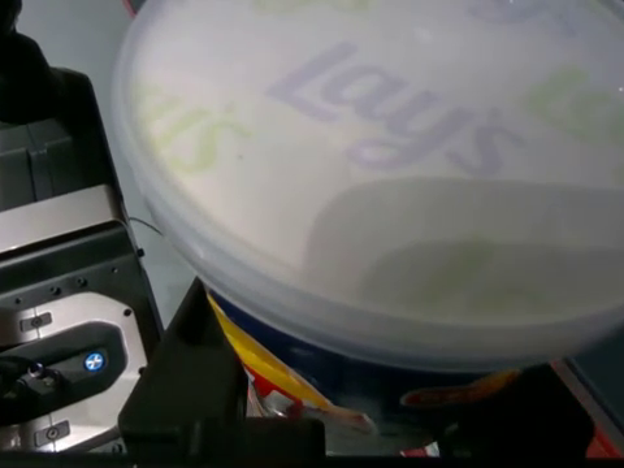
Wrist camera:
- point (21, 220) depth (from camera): 43.3 centimetres
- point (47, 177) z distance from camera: 46.0 centimetres
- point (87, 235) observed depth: 43.7 centimetres
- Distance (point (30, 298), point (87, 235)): 8.1 centimetres
